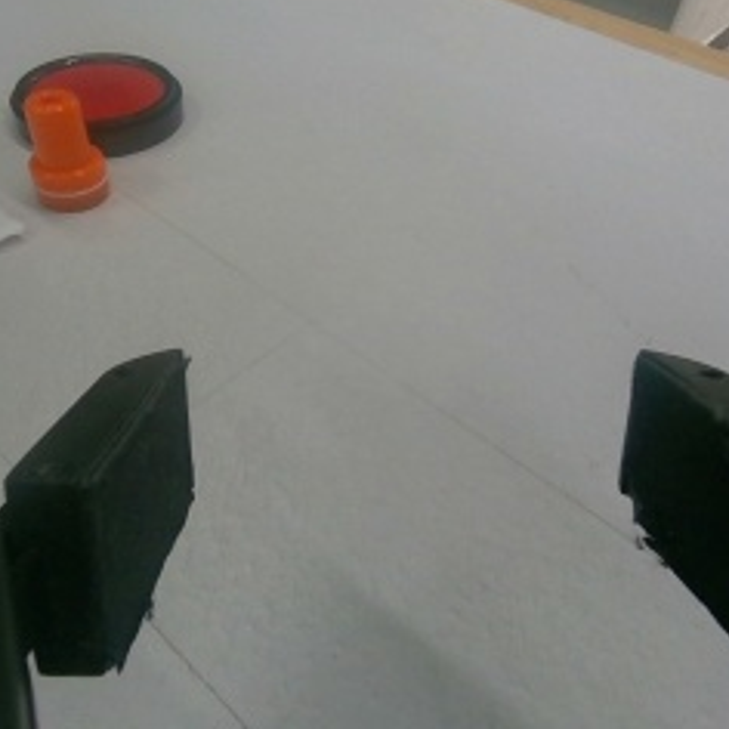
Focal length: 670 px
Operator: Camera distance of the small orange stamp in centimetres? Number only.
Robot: 23.0
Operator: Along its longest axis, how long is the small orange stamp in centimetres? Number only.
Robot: 4.1
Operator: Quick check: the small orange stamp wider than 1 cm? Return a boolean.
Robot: true
